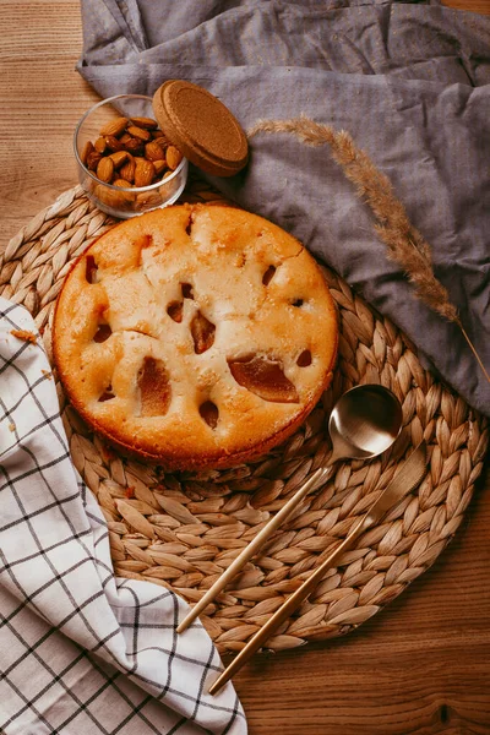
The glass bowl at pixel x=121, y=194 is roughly three inches across.
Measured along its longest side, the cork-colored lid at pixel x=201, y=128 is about three inches.
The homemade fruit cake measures seven inches across.
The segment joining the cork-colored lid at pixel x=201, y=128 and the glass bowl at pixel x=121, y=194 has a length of three inches.
